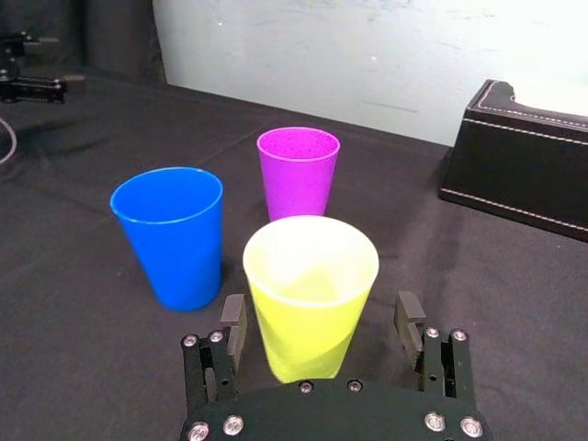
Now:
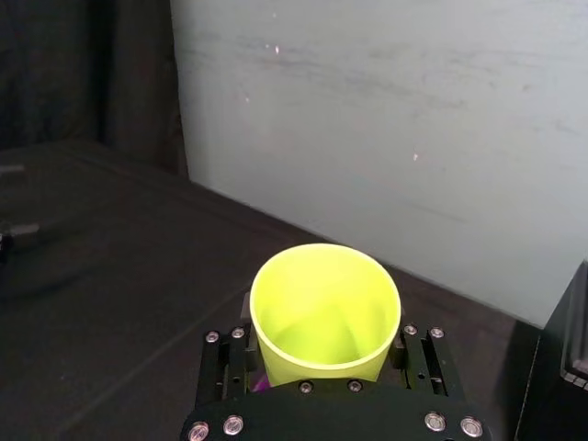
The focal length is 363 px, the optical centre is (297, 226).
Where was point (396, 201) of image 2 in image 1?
[359, 103]
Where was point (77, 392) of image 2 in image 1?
hidden
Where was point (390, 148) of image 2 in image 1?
[352, 53]
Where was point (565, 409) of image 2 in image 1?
[463, 145]
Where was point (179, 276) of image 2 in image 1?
[188, 136]
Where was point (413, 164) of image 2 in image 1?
[372, 66]
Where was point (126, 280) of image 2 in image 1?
[145, 140]
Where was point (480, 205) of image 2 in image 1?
[428, 94]
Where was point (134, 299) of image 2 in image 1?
[156, 149]
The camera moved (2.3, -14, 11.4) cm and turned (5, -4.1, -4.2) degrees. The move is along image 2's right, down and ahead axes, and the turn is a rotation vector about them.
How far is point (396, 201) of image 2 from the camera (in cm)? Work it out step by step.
Same point in image 1: (359, 103)
Lens distortion: small
Corrected for the turn = (359, 103) rotated by (-5, 4.1, 4.2) degrees = (392, 141)
Disparity in y = 141 - 201 = -60 px
Pixels from centre = 141 - 226 = -85 px
Depth = (focal length * move down - pixels from centre * move ahead) / disparity = (363 * (-14) - (-85) * 11.4) / (-60) = (-5082 - (-969)) / (-60) = -4113 / (-60) = 68.5 cm
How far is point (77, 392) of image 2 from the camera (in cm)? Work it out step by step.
Same point in image 1: hidden, so can't triangulate
Depth by eye: about 26.9 cm
